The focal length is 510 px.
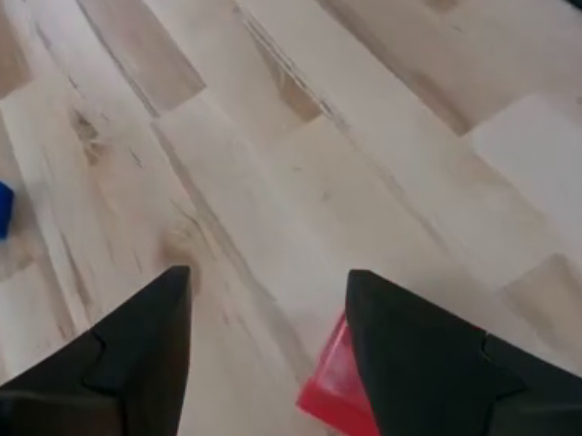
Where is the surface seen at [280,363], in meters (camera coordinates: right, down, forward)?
(-0.006, 0.066, 0.234)

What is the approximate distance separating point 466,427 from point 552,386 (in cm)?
1.1

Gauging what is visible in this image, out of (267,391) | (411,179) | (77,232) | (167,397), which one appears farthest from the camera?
(77,232)

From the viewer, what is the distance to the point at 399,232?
0.25m

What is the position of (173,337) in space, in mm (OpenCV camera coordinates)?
(-21, 21, 89)

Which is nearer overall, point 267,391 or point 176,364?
point 176,364

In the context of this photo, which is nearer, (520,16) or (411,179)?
(411,179)

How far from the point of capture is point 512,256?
0.24 m

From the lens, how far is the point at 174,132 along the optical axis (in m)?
0.30

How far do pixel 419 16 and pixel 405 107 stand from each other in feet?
0.21

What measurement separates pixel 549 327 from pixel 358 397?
0.09 m

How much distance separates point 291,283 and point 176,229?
7.1cm

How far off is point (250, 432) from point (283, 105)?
175mm

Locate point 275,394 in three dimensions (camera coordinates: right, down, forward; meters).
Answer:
(-0.008, 0.079, 0.228)

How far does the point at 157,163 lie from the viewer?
0.29m

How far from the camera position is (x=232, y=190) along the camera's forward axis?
277 millimetres

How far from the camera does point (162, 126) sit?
30.6 cm

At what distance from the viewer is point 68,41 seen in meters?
0.36

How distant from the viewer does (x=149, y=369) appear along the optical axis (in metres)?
0.07

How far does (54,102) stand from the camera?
333mm

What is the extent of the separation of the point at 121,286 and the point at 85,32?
0.21m

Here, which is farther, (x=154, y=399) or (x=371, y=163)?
(x=371, y=163)

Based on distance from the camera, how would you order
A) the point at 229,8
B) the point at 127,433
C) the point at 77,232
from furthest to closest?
the point at 229,8
the point at 77,232
the point at 127,433
